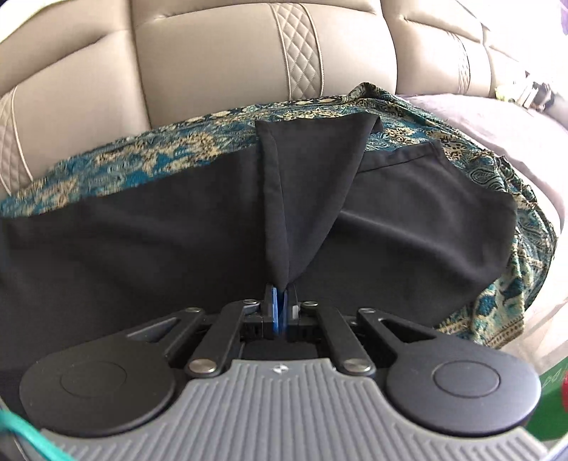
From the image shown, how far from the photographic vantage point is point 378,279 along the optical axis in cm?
19.5

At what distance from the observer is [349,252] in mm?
211

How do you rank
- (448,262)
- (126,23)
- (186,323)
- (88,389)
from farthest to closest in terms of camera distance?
(126,23) > (448,262) > (186,323) > (88,389)

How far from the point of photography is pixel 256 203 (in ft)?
0.793

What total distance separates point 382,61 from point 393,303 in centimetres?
64.3

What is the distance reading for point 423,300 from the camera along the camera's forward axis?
17.8cm

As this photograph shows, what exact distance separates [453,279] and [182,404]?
0.702 feet

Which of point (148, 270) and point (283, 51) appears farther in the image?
point (283, 51)

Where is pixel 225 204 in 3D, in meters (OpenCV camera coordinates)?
(-0.052, -0.020, 0.245)

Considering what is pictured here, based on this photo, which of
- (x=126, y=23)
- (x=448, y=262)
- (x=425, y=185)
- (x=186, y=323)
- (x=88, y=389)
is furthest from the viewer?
(x=126, y=23)

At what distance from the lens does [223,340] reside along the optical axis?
0.068 m

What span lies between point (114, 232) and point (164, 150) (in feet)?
0.564

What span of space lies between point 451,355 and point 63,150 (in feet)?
1.977

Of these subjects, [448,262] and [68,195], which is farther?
[68,195]

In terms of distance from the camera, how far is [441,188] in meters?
0.266

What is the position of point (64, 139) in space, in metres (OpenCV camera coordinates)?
(-0.423, -0.169, 0.370)

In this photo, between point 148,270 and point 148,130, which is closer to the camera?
point 148,270

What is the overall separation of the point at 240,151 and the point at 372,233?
0.176 meters

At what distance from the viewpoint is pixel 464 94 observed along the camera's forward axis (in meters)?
0.712

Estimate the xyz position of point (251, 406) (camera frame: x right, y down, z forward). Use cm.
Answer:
(-0.6, 3.6, 4.4)

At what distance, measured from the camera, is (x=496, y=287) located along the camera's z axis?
0.186 metres

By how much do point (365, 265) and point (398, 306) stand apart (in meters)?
0.044

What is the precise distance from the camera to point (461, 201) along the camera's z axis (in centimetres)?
25.1
